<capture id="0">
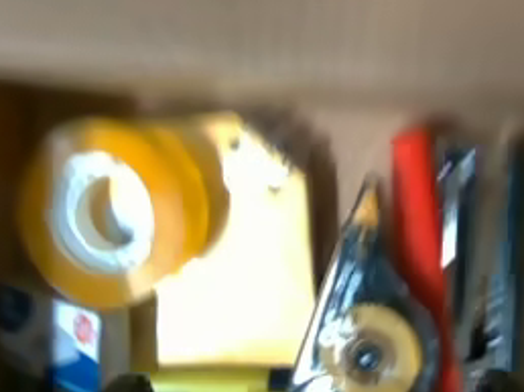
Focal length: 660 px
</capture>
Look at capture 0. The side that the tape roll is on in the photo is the left.
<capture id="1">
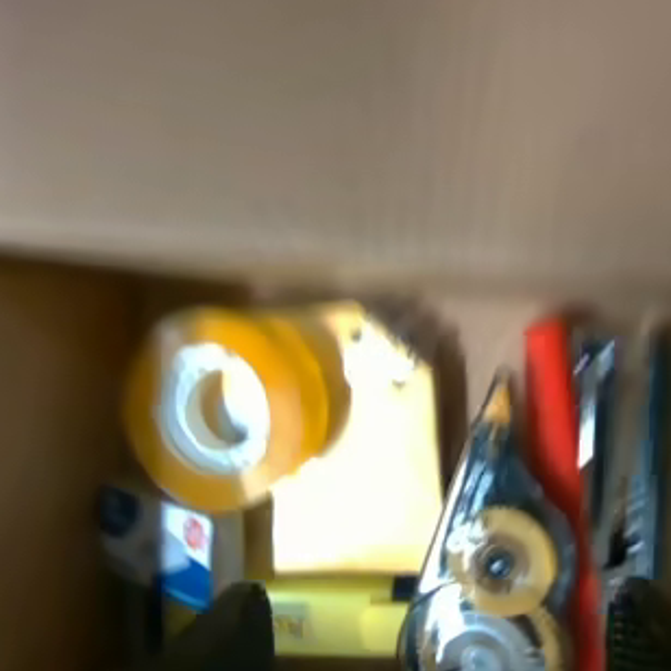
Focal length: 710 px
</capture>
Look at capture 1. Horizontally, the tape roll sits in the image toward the left.
